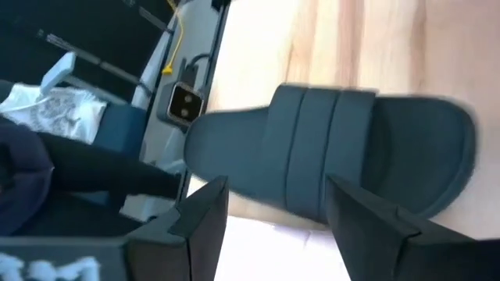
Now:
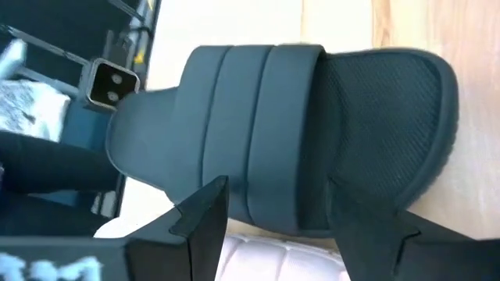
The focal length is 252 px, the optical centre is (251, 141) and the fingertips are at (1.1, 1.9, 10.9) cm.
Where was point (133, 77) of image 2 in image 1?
[199, 98]
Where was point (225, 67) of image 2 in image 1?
[305, 103]
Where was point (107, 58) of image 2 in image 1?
[180, 81]
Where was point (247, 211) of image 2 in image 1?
[320, 210]
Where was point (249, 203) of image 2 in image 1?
[322, 203]
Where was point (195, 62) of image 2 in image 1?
[281, 98]
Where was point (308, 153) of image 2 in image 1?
[366, 170]
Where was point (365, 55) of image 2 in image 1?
[406, 99]
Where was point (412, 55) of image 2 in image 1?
[445, 104]
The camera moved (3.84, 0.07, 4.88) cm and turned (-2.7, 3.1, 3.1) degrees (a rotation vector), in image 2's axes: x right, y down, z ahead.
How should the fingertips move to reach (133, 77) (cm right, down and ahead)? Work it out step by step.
Match in image 1: (199, 98)
Lens distortion: small
Without the rotation = (199, 98) rotated by (2.7, -3.1, -3.1) degrees = (181, 88)
Disparity in x = 181 - 133 = 48 px
Pixels from centre = 181 - 251 = -70 px
Depth = (focal length × move right - pixels from centre × move ahead) / disparity = (252 × 3.84 - (-70) × 4.88) / 48 = (967.68 - (-341.6)) / 48 = 1309.28 / 48 = 27.3 cm
Right of the camera = (x - centre x) × depth / focal length = (133 - 251) × 27.3 / 252 = -12.8 cm
Down from the camera = (y - centre y) × depth / focal length = (77 - 141) × 27.3 / 252 = -6.9 cm
From the fingertips = (right, down, depth) - fingertips = (-12.8, -6.9, 27.3) - (1.1, 1.9, 10.9) = (-13.9, -8.8, 16.4) cm
Between the fingers? no
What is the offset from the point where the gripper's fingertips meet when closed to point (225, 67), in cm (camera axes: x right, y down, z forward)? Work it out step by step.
Match in image 1: (305, 103)
Lens distortion: small
Without the rotation = (305, 103) rotated by (2.7, -3.1, -3.1) degrees = (289, 89)
Disparity in x = 289 - 225 = 64 px
Pixels from centre = 289 - 251 = 38 px
Depth = (focal length × move right - pixels from centre × move ahead) / disparity = (252 × 3.84 - 38 × 4.88) / 64 = (967.68 - 185.44) / 64 = 782.24 / 64 = 12.2 cm
Right of the camera = (x - centre x) × depth / focal length = (225 - 251) × 12.2 / 252 = -1.3 cm
Down from the camera = (y - centre y) × depth / focal length = (67 - 141) × 12.2 / 252 = -3.6 cm
From the fingertips = (right, down, depth) - fingertips = (-1.3, -3.6, 12.2) - (1.1, 1.9, 10.9) = (-2.4, -5.5, 1.3) cm
Between the fingers? no
